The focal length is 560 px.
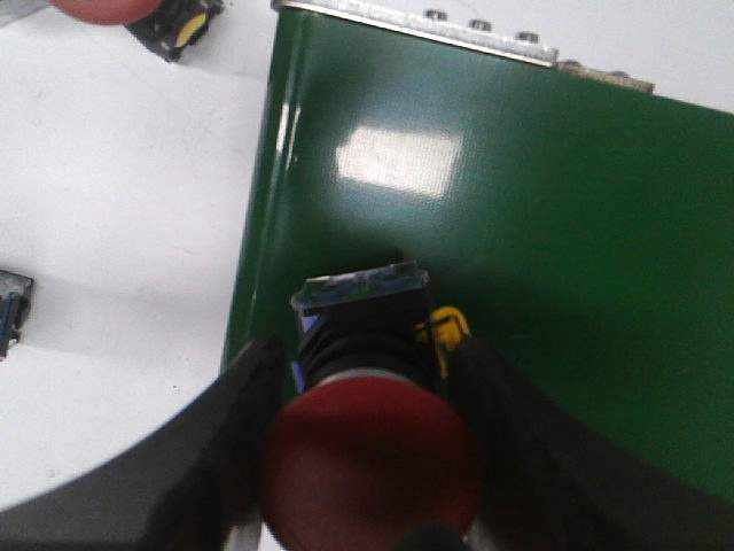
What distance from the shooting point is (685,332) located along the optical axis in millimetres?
183

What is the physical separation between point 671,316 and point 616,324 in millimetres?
18

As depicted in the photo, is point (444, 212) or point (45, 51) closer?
point (444, 212)

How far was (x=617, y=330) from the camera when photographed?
18.1 cm

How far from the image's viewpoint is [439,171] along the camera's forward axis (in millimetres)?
165

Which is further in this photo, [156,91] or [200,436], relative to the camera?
[156,91]

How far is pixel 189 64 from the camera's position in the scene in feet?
0.71

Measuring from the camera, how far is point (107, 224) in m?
0.23

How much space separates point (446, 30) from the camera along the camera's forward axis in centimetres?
15.6

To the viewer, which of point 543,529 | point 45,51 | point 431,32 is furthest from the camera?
point 45,51

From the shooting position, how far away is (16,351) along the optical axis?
0.23 m

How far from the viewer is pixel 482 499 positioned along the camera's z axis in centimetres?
10.3

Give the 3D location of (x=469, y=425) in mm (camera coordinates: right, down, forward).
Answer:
(21, 35, 114)

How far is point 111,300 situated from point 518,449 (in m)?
0.19

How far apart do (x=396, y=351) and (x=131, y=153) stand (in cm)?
15.2

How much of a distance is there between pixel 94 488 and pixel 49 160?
0.19 m

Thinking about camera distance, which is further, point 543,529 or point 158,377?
point 158,377

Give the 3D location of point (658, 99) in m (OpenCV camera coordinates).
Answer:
(0.086, -0.044, 0.167)

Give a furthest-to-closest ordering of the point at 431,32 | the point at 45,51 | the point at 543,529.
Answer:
the point at 45,51 → the point at 431,32 → the point at 543,529

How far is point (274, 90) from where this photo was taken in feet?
0.53

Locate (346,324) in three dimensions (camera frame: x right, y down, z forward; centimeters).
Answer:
(-0.5, 1.7, 13.3)

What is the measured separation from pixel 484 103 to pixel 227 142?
109mm
